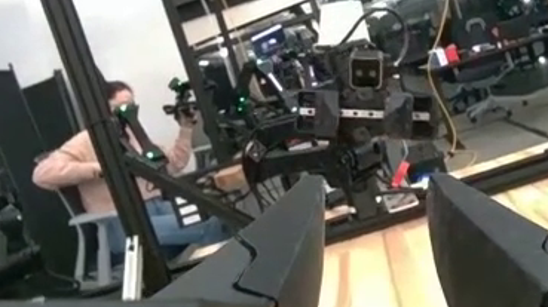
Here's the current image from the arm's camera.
Give an estimate of the distance between the spot at pixel (244, 6) and the spot at pixel (2, 61). Measure in cm. Tell me briefly.
Answer: I get 209 cm.
In the actual world, the spot at pixel (15, 278) is how far from the spot at pixel (131, 202) (cm)? Tell me briefly.
Answer: I'd say 25 cm.
Where along the depth axis is the spot at pixel (244, 6), counting from the camera (cm)? Tell me briefly.
Answer: 475 cm or so.
Distance of the spot at pixel (175, 303) relative to the spot at pixel (450, 28) (cm)? Tell me briefly.
Answer: It's about 474 cm.
The spot at pixel (450, 28) is how far from the camera (cm)? Tell me briefly.
Answer: 432 cm, roughly.
What is the distance between the camera and the spot at pixel (2, 61) (cm)? Tell me briefly.
Answer: About 370 cm from the camera.
I want to know how far the spot at pixel (175, 303) is from the camera. Measure in cm. Tell me briefly.
Answer: It's about 4 cm away.
